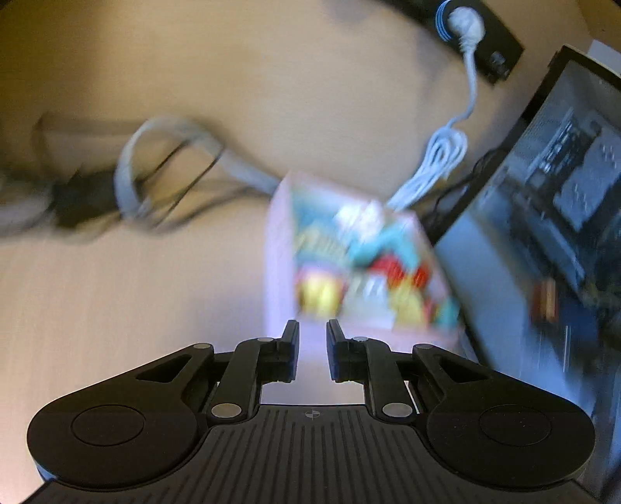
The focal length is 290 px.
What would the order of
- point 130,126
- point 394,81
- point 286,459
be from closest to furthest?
point 286,459 → point 130,126 → point 394,81

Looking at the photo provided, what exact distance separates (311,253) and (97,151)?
0.913ft

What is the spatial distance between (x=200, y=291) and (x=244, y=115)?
0.193 metres

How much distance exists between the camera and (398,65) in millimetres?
275

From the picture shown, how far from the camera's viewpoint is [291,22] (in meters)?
0.217

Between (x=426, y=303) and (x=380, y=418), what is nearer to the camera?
(x=380, y=418)

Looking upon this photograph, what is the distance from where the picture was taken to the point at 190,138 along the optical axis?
10.72 inches

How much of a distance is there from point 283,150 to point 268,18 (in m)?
0.163

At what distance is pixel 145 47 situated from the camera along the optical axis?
191 mm

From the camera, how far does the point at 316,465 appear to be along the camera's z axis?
0.044 meters

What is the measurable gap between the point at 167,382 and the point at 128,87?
0.967ft

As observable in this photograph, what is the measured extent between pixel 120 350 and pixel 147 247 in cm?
11.5

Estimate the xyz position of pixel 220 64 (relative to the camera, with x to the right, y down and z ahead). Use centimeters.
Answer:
(-9.3, -19.3, 23.4)

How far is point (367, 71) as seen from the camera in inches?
10.89

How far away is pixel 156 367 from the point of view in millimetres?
73

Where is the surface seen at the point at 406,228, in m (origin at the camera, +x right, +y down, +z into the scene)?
(0.132, -0.038, 0.391)

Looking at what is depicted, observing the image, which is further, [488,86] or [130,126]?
[488,86]

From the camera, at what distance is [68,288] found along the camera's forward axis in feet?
0.641

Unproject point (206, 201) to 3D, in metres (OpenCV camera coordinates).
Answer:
(-0.132, -0.069, 0.339)

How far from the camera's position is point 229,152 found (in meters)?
0.315

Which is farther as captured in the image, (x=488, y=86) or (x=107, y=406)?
(x=488, y=86)

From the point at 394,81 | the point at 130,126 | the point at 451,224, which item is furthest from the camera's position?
the point at 451,224

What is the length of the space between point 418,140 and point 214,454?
416mm
